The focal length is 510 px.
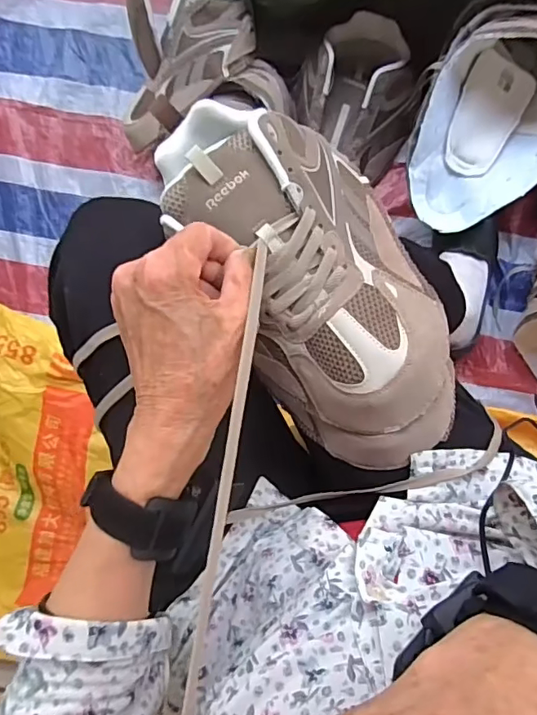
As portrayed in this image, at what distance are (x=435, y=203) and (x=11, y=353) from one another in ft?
2.128

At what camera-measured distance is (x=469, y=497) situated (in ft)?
1.125

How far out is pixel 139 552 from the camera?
0.898 ft

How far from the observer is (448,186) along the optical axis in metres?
0.693

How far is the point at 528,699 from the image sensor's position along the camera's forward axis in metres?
0.148

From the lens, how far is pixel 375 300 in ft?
1.098

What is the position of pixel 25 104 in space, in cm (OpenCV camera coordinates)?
(-35.8, -37.8, 86.2)

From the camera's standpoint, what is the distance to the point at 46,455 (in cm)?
81.2

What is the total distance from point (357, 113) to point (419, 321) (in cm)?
49.5

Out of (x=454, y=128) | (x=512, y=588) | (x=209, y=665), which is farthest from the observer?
(x=454, y=128)

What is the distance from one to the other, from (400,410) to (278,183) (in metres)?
0.164

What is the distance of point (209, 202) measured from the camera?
1.112 ft

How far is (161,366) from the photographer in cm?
27.4

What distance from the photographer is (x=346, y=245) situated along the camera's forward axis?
1.139 feet

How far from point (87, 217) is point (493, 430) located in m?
0.346

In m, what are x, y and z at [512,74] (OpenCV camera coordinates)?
(0.311, -0.349, 0.644)

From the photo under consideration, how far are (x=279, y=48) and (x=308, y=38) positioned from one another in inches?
1.71

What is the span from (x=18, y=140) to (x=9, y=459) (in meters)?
0.490

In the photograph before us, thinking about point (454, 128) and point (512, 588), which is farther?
point (454, 128)

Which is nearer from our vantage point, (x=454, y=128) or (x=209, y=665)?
(x=209, y=665)

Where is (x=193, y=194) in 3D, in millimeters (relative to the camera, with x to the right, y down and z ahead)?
(-44, -100, 341)

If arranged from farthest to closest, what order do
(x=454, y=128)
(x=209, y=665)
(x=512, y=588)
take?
1. (x=454, y=128)
2. (x=209, y=665)
3. (x=512, y=588)
